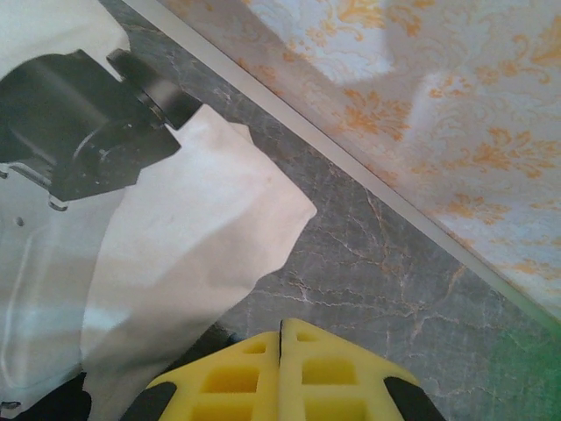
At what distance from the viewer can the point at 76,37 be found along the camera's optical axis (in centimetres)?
13.3

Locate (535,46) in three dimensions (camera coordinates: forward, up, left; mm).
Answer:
(155, 75, -117)

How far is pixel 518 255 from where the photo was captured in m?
0.358

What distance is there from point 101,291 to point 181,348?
5.2 cm

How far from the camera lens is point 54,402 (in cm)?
14.8

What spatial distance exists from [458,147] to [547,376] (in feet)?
1.372

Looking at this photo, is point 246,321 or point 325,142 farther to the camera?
point 325,142

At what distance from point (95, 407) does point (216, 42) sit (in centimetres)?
22.1

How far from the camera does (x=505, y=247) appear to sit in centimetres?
35.3

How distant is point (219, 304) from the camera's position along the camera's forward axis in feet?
0.578

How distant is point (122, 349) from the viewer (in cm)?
16.0

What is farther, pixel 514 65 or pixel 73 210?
pixel 514 65

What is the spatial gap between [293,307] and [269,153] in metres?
0.111

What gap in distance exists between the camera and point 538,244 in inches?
12.61

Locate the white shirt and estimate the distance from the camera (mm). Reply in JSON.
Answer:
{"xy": [194, 238], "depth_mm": 165}

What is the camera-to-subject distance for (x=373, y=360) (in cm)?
6.8

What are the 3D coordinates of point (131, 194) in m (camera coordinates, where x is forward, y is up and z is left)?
(0.154, 0.008, 0.064)
